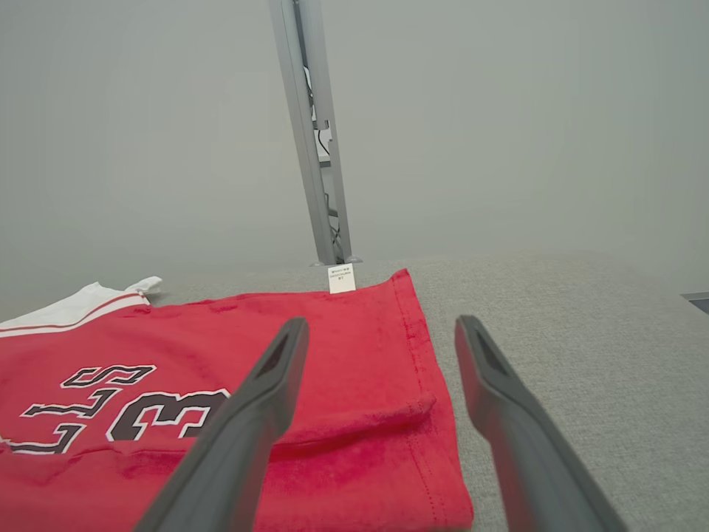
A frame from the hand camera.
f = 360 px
Query: Would you say the spot at column 17, row 251 or the spot at column 365, row 340 is farther from the camera? Reply in plain English.
Result: Farther: the spot at column 17, row 251
Query: Please tell me the depth of the spot at column 6, row 428 as seen from the camera. In centimetres, please. Reply in plain English.
Result: 23.8 centimetres.
Query: how far between the spot at column 6, row 428 and the spot at column 286, row 448
In centimetres, please. Reply in plain English.
Result: The distance is about 20.3 centimetres.
Query: How much distance separates the camera from the spot at column 181, row 347? In centimetres, please. Reply in plain English.
Result: 29.0 centimetres.
Query: Can you estimate how far the spot at column 295, row 445 is from the spot at column 17, row 251? In centimetres, please. Reply in plain English.
Result: The distance is about 84.4 centimetres.
Query: Need depth of the spot at column 295, row 445 from the camera. In centimetres, please. Reply in plain English.
Result: Roughly 18.6 centimetres.
Query: What is the depth value of the spot at column 286, row 448? In centimetres, please. Reply in plain English.
Result: 18.6 centimetres or so.
Query: How distant is the spot at column 365, row 340 from the spot at column 181, row 347? In centimetres, please. Reply in plain English.
Result: I get 14.5 centimetres.
